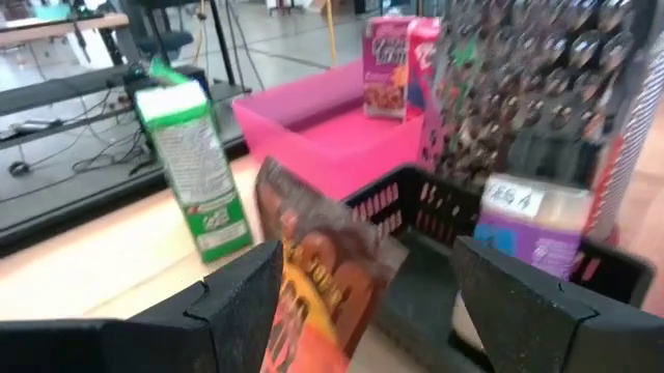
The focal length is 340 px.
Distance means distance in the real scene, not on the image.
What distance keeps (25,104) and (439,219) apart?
2.491 m

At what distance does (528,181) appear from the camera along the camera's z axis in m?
0.158

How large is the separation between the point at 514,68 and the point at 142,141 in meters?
2.589

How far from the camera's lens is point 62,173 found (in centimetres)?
217.2

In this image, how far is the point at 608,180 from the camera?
0.600ft

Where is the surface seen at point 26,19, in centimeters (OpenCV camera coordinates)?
(-197.0, -109.4, 213.1)

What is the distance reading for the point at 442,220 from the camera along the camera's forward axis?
249 millimetres

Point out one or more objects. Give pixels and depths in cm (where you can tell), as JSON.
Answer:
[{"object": "brown packet", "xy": [315, 271]}, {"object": "purple-labelled bottle", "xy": [529, 228], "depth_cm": 15.6}]

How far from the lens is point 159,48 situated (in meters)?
2.633

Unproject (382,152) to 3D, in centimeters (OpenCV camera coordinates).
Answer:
(3.9, -3.1, 27.6)

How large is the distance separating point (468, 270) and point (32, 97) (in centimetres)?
256.1

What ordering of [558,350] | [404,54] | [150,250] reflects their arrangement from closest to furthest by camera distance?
[558,350]
[150,250]
[404,54]

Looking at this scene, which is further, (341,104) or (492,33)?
(341,104)

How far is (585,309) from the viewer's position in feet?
0.198

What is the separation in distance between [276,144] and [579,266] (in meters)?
0.252

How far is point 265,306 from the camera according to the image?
86mm

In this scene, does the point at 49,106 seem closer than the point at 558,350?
No

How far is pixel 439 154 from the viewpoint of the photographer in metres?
0.244
